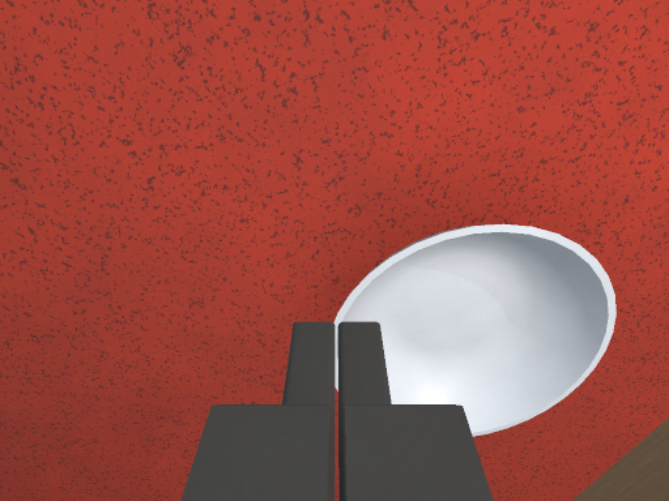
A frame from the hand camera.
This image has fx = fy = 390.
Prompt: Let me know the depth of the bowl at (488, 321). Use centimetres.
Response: 19.0 centimetres.

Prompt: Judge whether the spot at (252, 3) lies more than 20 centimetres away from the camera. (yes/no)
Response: No.

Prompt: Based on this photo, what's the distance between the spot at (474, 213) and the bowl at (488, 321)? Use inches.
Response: 2.3 inches.

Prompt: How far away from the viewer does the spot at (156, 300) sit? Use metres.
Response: 0.181 metres.

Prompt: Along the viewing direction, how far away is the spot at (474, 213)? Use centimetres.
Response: 16.5 centimetres.

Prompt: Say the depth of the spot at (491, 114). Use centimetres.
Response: 14.5 centimetres.

